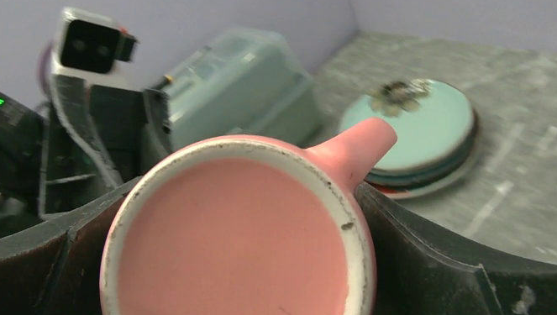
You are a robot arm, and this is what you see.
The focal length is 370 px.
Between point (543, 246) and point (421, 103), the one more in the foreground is point (543, 246).
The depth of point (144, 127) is eleven inches.
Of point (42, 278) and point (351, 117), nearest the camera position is point (42, 278).
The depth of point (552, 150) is nineteen inches.
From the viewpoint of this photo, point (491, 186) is twenty inches away.
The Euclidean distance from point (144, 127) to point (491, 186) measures eighteen inches.
